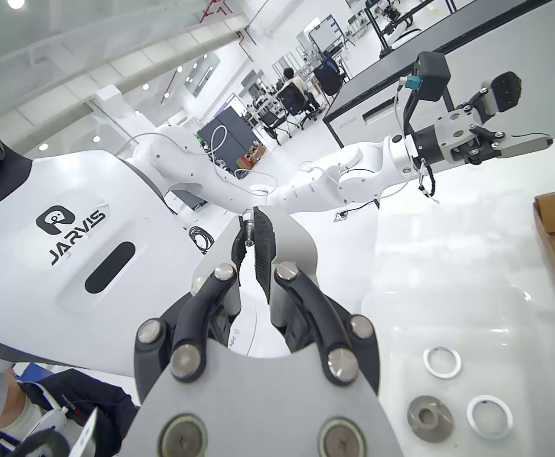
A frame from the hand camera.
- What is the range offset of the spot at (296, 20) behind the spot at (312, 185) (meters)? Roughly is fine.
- 4.1 meters
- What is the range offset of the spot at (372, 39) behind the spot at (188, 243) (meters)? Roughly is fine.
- 3.1 meters
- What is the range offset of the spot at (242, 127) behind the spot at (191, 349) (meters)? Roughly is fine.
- 3.9 meters
